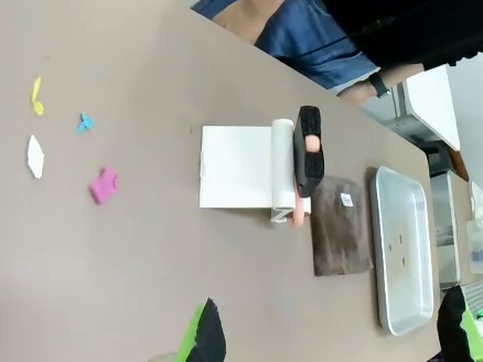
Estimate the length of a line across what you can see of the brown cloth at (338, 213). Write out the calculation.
Physical size ≈ 16.8 cm
Edge pixels: (336, 178), (344, 274)
Size in the image = √((344 - 336)² + (274 - 178)²) = 96 px
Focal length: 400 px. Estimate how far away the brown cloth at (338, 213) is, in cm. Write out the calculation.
Distance = focal length × physical size / size in the image = 400 × 16.8 / 96 = 70.0 cm
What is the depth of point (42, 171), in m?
0.314
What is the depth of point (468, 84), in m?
3.253
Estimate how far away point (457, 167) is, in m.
3.580
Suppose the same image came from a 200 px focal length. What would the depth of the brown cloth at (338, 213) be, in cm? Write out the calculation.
Distance = focal length × physical size / size in the image = 200 × 16.8 / 96 = 35.0 cm
